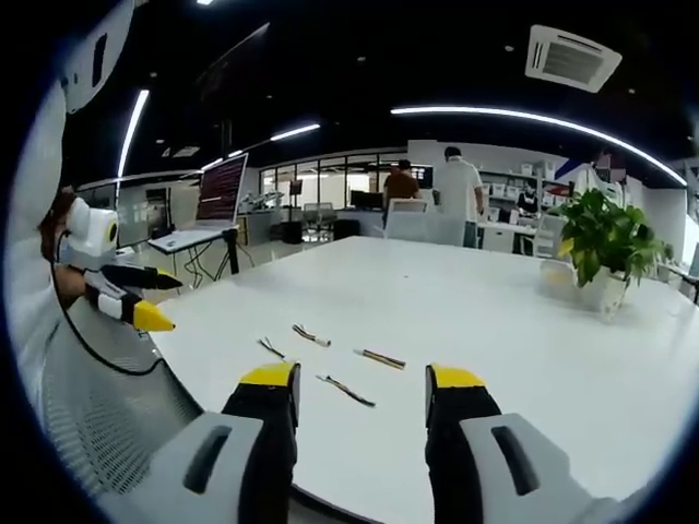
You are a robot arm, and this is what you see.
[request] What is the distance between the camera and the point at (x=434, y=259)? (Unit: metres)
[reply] Around 0.893 m
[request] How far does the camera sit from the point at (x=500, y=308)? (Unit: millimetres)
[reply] Around 457 mm
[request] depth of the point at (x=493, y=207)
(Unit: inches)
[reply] Around 182.4 in
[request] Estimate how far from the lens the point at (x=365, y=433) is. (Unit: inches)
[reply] Around 7.7 in
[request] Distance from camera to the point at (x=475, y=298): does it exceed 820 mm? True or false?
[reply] False
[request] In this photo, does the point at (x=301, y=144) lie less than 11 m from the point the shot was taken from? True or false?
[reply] True
